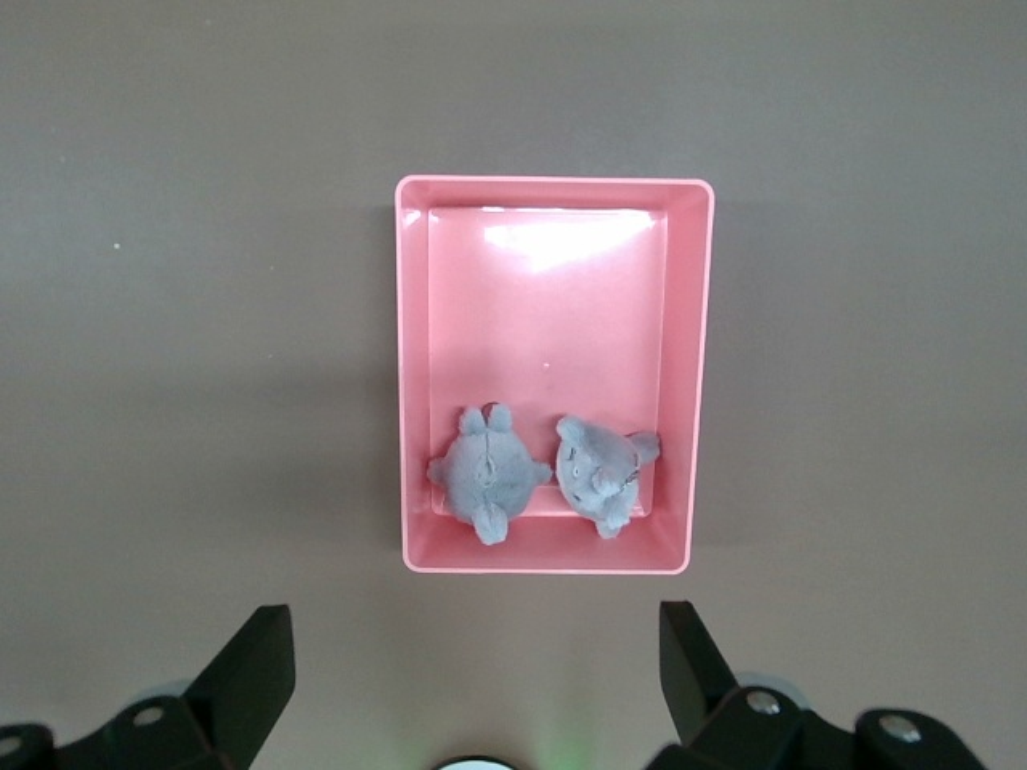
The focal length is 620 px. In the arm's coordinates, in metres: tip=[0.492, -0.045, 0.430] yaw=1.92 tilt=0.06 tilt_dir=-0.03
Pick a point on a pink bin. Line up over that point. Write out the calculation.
Pink bin: at (554, 292)
Spot straight below the gripper: (511, 371)
Gap right in the image ≈ 0.041 m
Gap up in the image ≈ 0.074 m
Image right, in the arm's axes = (cos(yaw), sin(yaw)) = (cos(1.92), sin(1.92)) = (-0.342, 0.940)
Image up, in the arm's axes = (-sin(yaw), cos(yaw)) = (-0.940, -0.342)
Move = gap right × image right + gap up × image up = 0.041 × (-0.342, 0.940) + 0.074 × (-0.940, -0.342) = (-0.084, 0.013) m
New position = tip + move = (0.492, -0.045) + (-0.084, 0.013) = (0.408, -0.032) m
Length of the move = √((-0.084)² + 0.013²) = 0.085 m
Lined up already (within 0.02 m)? 0.085 ≥ 0.02, so no
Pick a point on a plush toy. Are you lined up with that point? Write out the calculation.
Plush toy: at (487, 472)
Spot straight below the gripper: (511, 371)
Gap right in the image ≈ -0.020 m
Gap up in the image ≈ -0.077 m
Image right, in the arm's axes = (cos(yaw), sin(yaw)) = (cos(1.92), sin(1.92)) = (-0.342, 0.940)
Image up, in the arm's axes = (-sin(yaw), cos(yaw)) = (-0.940, -0.342)
Move = gap right × image right + gap up × image up = -0.020 × (-0.342, 0.940) + (-0.077) × (-0.940, -0.342) = (0.079, 0.008) m
New position = tip + move = (0.492, -0.045) + (0.079, 0.008) = (0.571, -0.037) m
Length of the move = √(0.079² + 0.008²) = 0.079 m
Lined up (within 0.02 m)? 0.079 ≥ 0.02, so no
